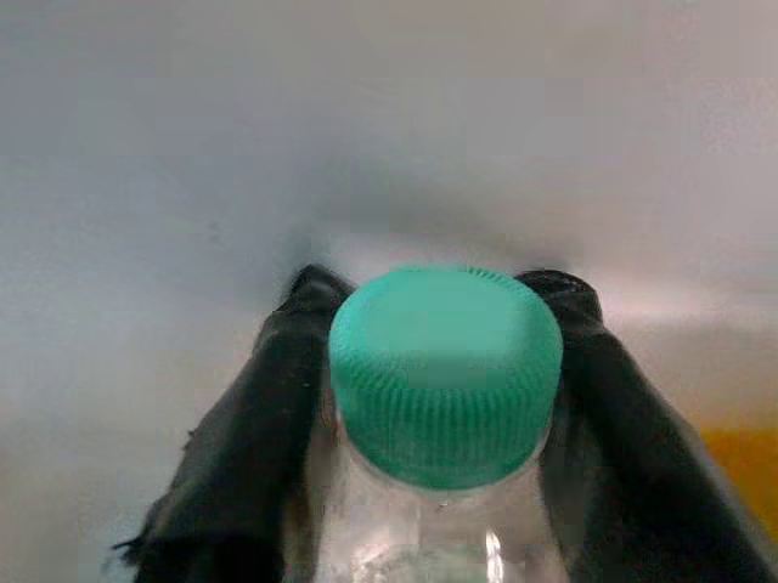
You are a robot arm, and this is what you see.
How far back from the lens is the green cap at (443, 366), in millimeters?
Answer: Approximately 64 mm.
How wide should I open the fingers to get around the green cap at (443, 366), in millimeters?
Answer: It's about 31 mm across.
